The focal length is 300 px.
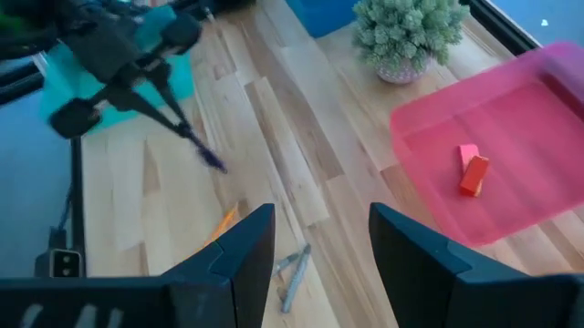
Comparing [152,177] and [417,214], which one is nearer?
[417,214]

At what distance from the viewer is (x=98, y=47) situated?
0.263m

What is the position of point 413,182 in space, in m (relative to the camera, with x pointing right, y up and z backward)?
(0.156, -0.024, -0.399)

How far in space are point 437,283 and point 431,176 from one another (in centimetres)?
36.7

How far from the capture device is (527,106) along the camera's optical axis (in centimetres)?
41.6

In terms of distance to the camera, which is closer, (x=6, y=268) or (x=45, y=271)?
(x=45, y=271)

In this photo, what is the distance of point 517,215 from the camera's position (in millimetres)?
360

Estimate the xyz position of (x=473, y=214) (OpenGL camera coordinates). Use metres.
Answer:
(0.220, -0.062, -0.370)

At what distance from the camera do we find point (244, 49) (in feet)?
1.847

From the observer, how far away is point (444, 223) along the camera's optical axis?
353 mm

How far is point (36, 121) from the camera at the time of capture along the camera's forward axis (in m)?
0.573

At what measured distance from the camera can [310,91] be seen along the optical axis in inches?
19.44

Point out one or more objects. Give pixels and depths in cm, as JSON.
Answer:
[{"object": "pink bin", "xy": [511, 155], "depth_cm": 39.2}]

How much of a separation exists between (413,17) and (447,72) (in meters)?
0.152

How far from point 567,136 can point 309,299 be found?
0.398 meters

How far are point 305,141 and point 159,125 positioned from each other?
0.874 ft

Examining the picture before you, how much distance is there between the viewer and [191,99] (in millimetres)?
533

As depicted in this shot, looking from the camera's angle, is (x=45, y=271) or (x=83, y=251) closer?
(x=45, y=271)
